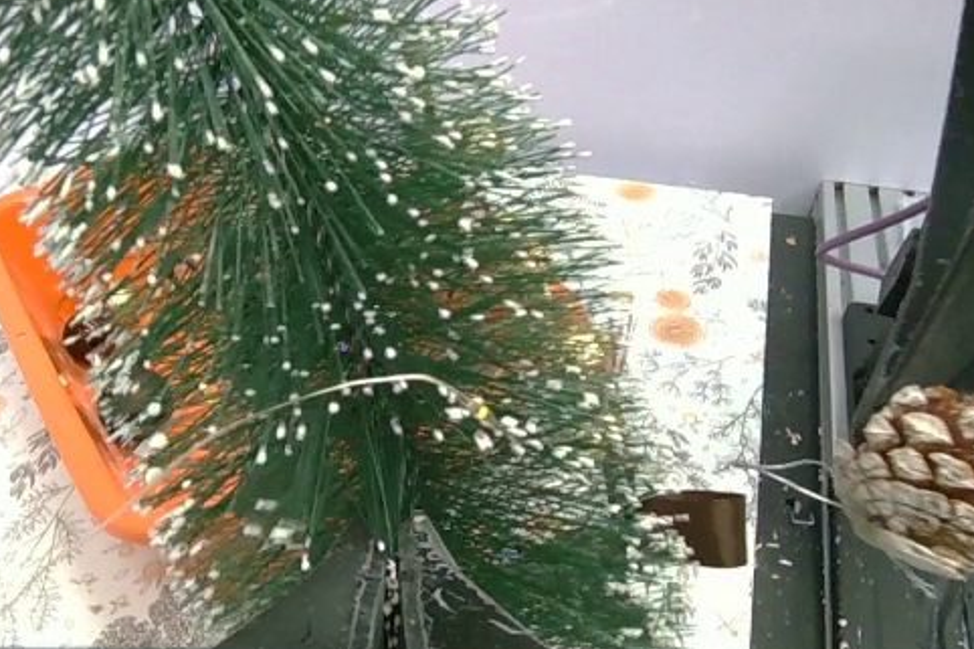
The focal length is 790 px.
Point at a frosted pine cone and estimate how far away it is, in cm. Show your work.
Pixel: (930, 486)
Edges: (908, 562), (967, 396)
Size in the image = √((967 - 908)² + (562 - 396)²) = 176 px
True size ≈ 3.9 cm
Distance from the camera = focal length × true size / size in the image = 790 × 3.9 / 176 = 17.5 cm
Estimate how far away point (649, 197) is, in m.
0.741
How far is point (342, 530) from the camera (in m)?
0.124
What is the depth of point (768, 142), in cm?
73.9
